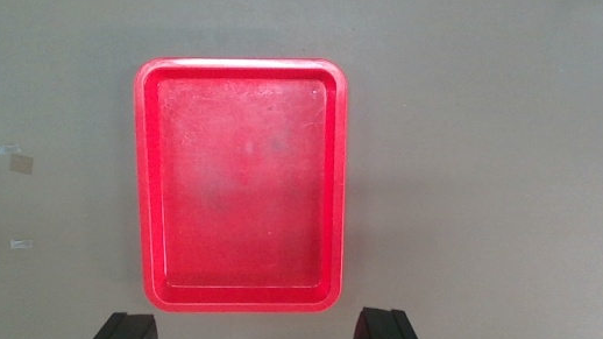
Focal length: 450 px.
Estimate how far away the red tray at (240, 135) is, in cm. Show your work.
Physical span ≈ 32.9 cm
Edges: (240, 59), (240, 310)
Apparent span = 310 - 59 = 251 px
Depth = focal length · physical span / apparent span = 450 · 32.9 / 251 = 59.0 cm
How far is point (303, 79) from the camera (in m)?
0.579
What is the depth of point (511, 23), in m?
0.574
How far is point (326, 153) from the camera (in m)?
0.594
